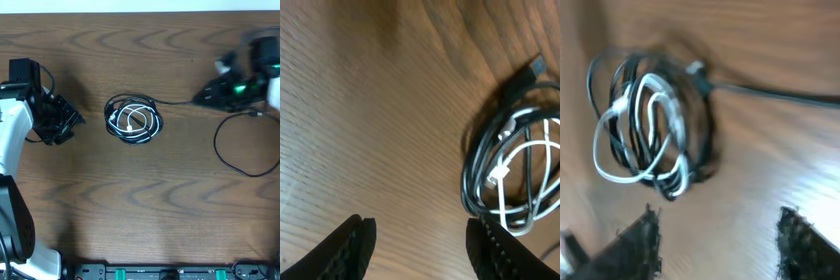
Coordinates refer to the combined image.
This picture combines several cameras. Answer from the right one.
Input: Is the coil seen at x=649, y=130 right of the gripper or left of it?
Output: left
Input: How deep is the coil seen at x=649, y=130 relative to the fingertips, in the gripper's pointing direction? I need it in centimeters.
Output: around 17.7 centimeters
